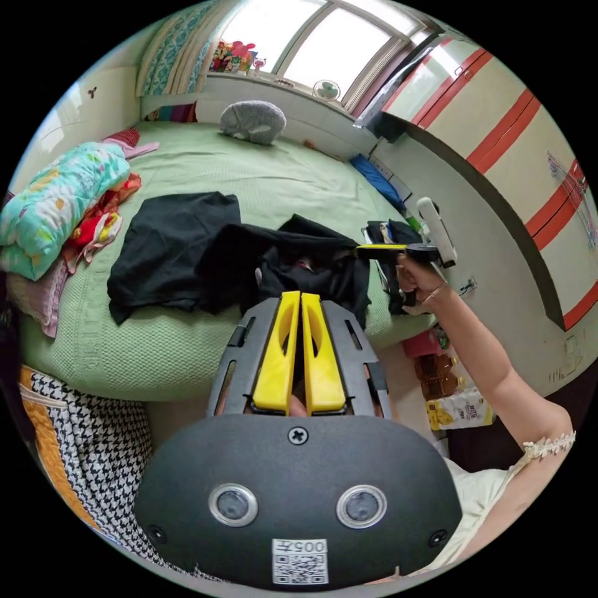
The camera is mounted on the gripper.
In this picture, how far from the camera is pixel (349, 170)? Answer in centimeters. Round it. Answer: 125cm
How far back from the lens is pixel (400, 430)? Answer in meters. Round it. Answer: 0.05m
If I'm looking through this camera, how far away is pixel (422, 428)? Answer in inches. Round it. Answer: 40in
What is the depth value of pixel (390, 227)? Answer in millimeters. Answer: 596mm
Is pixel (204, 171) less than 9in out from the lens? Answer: No
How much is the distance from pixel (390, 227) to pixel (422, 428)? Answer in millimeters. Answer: 1561mm
